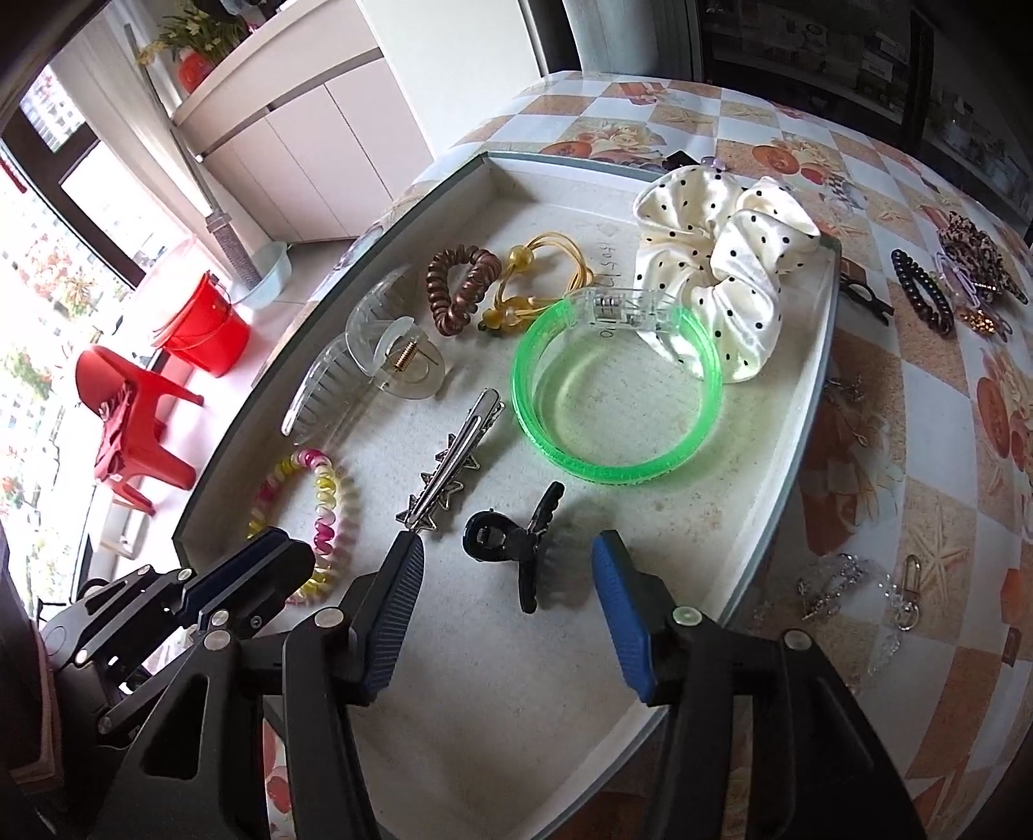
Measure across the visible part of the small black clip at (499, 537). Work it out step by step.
True size ≈ 2.4 cm
Edge pixels: (464, 529), (538, 546)
Apparent size = √((538 - 464)² + (546 - 529)²) = 76 px
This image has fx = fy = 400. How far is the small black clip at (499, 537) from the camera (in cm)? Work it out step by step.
Depth = focal length · true size / apparent size = 400 · 2.4 / 76 = 12.6 cm
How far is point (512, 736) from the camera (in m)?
0.11
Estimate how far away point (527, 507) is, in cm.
14.1
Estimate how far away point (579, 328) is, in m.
0.16
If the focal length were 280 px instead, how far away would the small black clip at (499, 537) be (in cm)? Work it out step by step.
Depth = focal length · true size / apparent size = 280 · 2.4 / 76 = 8.8 cm
